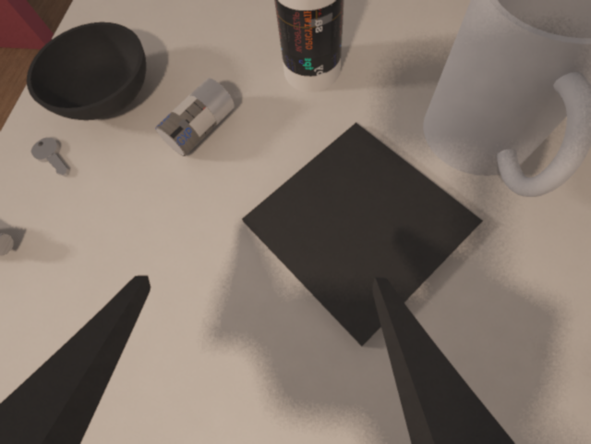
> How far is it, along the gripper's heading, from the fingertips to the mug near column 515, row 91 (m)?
0.066 m.
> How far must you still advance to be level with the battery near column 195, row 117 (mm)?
132 mm.
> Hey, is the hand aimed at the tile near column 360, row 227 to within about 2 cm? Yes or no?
No.
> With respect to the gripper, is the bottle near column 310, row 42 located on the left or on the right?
Right.
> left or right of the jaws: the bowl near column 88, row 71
Left.
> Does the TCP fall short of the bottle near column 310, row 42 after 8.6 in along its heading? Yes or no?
No.
